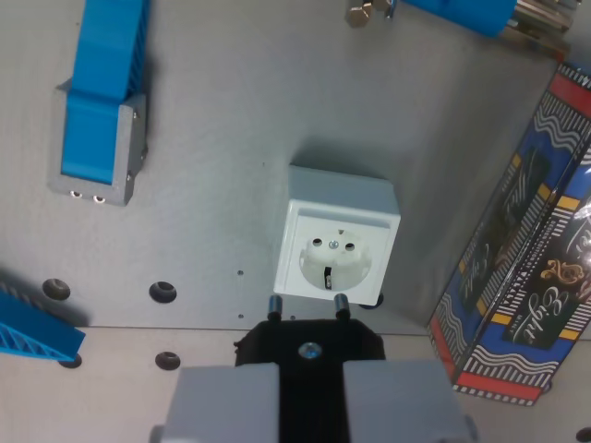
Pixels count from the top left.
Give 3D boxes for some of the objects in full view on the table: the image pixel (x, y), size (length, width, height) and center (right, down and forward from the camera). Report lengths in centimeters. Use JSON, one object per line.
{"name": "white power socket", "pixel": [340, 231], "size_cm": [6.1, 6.0, 5.0], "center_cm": [2.2, 0.6, 32.5]}

